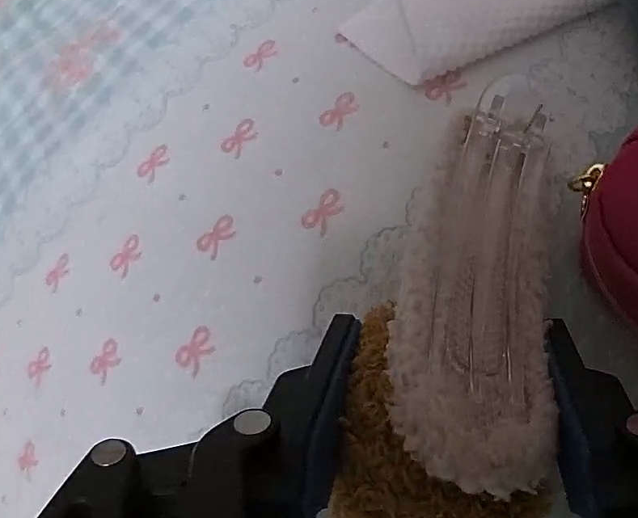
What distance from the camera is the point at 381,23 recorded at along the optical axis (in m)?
0.185

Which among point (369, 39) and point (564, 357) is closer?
point (564, 357)

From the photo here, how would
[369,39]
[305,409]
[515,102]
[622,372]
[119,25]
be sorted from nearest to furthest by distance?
[305,409], [622,372], [515,102], [369,39], [119,25]

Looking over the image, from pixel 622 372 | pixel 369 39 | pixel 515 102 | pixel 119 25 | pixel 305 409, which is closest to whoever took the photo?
pixel 305 409

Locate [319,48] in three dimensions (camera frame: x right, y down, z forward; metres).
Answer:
(-0.003, -0.086, 0.193)

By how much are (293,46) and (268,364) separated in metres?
0.130

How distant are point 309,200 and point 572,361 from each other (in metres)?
0.104

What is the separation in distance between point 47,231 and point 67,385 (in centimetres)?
7.3

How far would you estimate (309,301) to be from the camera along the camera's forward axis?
0.156 meters

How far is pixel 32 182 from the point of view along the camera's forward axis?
0.744 feet

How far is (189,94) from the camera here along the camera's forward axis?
8.19 inches

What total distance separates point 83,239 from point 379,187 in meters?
0.132

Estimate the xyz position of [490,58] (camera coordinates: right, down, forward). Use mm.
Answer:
(61, -75, 165)

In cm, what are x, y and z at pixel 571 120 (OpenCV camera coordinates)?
(8.3, -4.6, 14.5)

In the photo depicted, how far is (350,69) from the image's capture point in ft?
0.603

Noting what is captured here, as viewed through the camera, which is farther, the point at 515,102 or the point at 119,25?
the point at 119,25

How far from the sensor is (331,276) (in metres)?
0.156

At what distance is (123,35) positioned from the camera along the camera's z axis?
0.798 ft

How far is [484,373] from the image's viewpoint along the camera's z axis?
9.7 centimetres

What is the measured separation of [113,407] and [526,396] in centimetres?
14.5

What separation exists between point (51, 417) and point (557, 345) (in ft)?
0.623

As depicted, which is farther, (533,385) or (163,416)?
(163,416)

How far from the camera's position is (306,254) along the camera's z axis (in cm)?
16.2
